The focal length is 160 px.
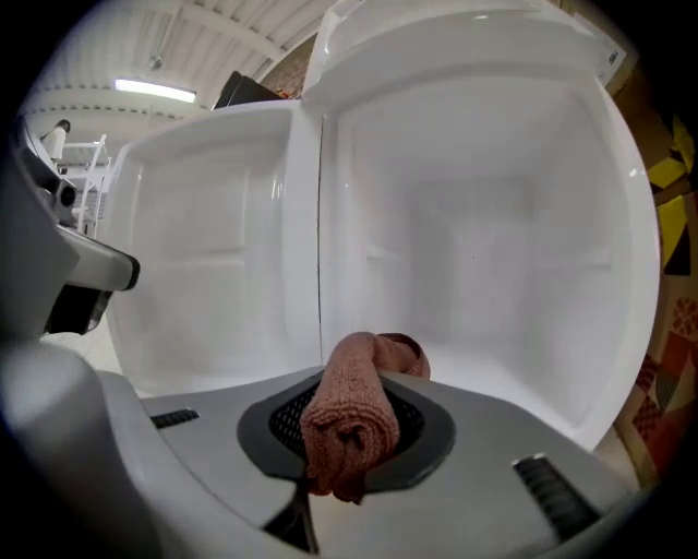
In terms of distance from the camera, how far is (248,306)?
159 millimetres

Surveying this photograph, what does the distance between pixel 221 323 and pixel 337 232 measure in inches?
6.32

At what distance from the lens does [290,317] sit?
0.133 meters

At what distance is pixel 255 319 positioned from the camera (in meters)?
0.161

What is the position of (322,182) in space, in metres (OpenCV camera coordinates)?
(-0.023, -0.083, 0.131)

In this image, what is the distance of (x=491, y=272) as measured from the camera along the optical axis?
19.7 cm

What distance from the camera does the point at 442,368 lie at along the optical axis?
0.234 m

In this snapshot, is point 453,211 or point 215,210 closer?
point 215,210

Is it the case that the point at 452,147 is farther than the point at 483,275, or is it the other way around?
the point at 483,275

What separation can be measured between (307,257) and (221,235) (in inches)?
4.22

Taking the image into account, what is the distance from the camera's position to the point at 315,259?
13.4 cm

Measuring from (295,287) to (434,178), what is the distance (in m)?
0.255

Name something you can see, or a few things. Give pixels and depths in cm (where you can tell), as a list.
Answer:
- cabinet (492, 239): 19.3 cm
- open door (195, 250): 14.2 cm
- rolled-up cloth (353, 406)

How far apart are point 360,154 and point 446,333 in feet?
0.894

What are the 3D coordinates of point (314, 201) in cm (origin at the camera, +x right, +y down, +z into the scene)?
(-2.9, -6.4, 12.9)

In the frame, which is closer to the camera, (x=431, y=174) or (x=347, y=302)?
(x=347, y=302)

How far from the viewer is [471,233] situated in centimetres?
20.9

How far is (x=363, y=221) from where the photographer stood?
163 millimetres
